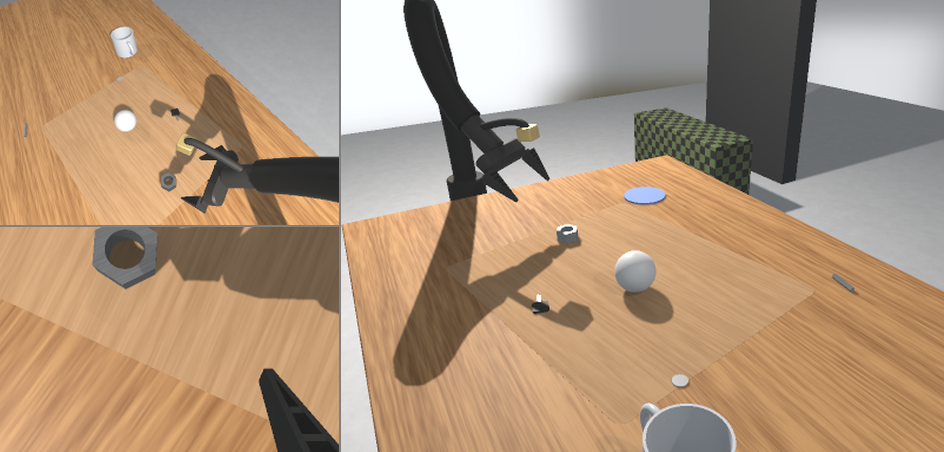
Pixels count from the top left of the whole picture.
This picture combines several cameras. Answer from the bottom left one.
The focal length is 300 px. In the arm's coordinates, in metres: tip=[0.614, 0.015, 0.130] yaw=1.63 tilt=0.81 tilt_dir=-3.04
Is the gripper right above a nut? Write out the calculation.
Nut: pixel (116, 236)
Where the gripper would land if it went straight down: (133, 353)
Offset right in the image ≈ -0.011 m
Offset up in the image ≈ 0.075 m
Image right, in the arm's axes = (cos(yaw), sin(yaw)) = (cos(1.63), sin(1.63)) = (-0.059, 0.998)
Image up, in the arm's axes = (-sin(yaw), cos(yaw)) = (-0.998, -0.059)
Move = offset right · image right + offset up · image up = -0.011 · (-0.059, 0.998) + 0.075 · (-0.998, -0.059) = (-0.074, -0.015) m
New position = tip + move = (0.614, 0.015) + (-0.074, -0.015) = (0.540, 0.000) m
Distance to move = √((-0.074)² + (-0.015)²) = 0.076 m
Lined up (within 0.02 m)? 0.076 ≥ 0.02, so no
